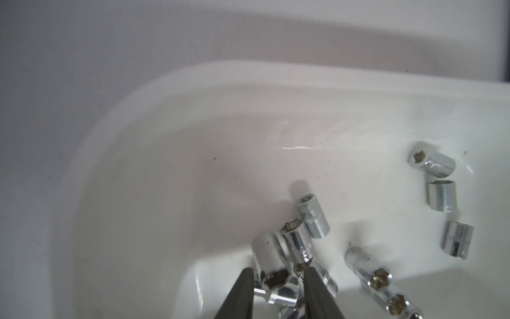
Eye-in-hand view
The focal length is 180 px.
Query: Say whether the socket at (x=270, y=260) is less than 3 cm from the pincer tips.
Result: yes
